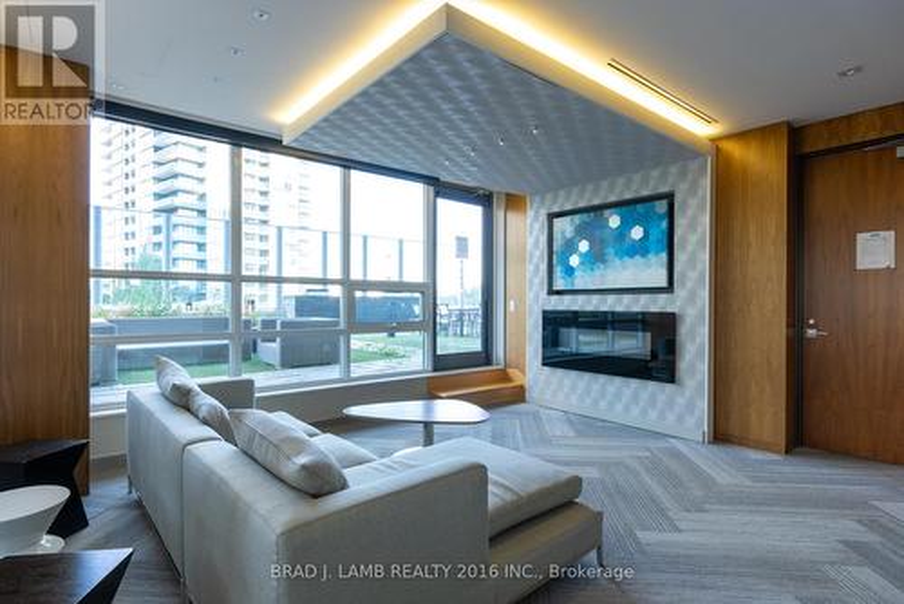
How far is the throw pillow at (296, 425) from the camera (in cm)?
293.2
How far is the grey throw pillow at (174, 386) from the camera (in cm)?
253.3
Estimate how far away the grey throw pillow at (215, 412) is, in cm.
226.2
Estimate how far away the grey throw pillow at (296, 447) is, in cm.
149.2
